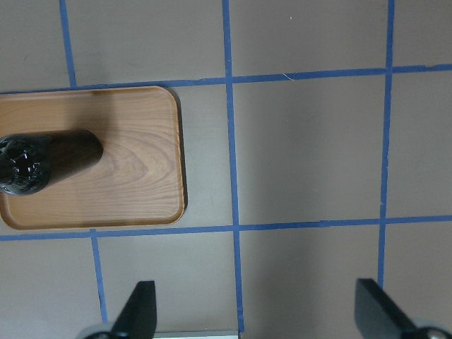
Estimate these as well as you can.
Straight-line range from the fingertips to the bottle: 12.3 inches.
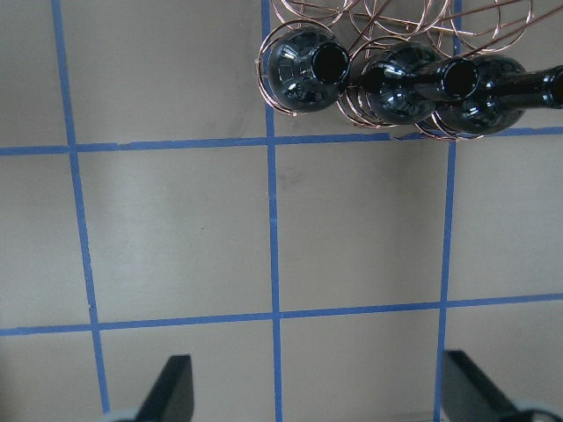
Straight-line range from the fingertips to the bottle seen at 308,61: 7.8 inches.
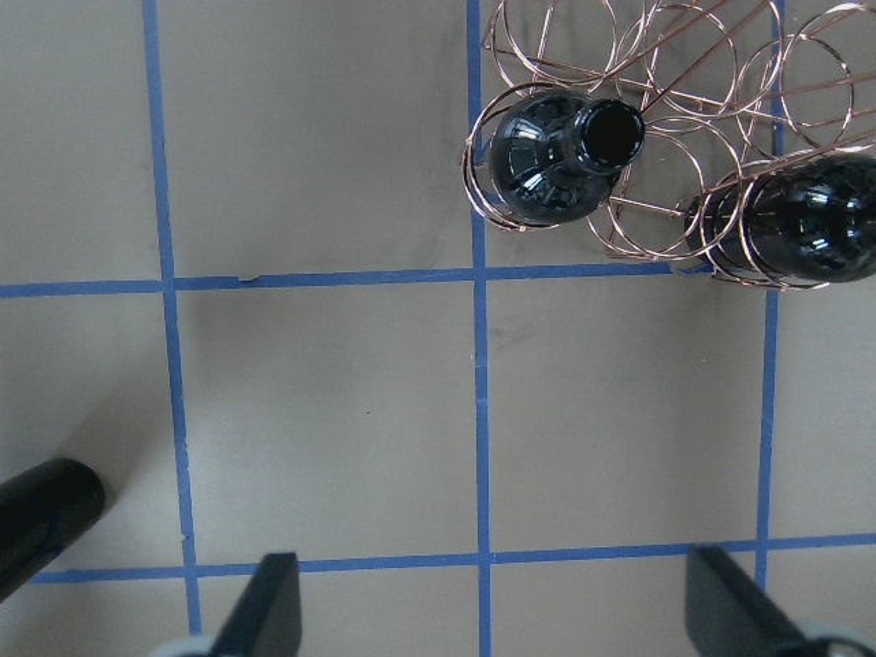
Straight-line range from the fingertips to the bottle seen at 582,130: 6.7 inches.
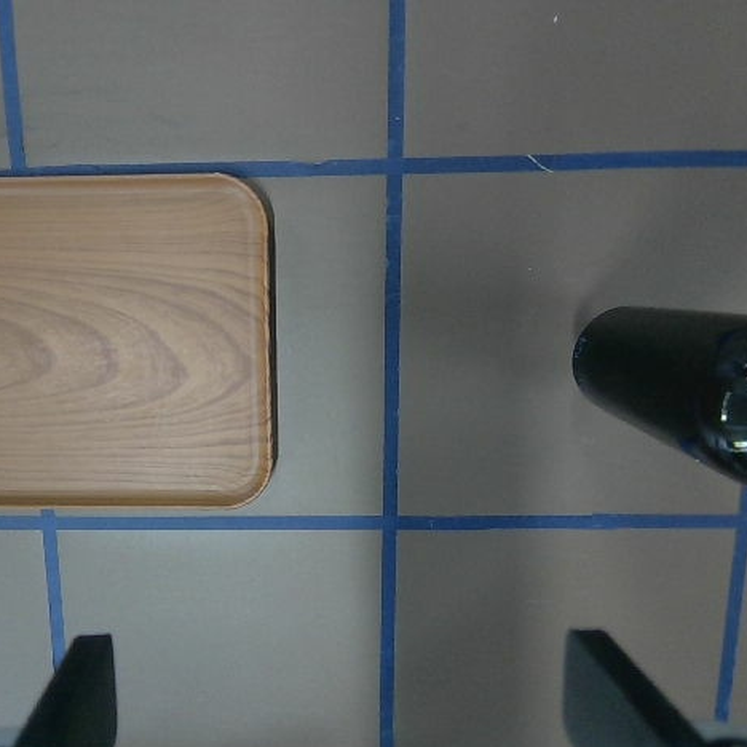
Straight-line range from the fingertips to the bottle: 10.1 inches.
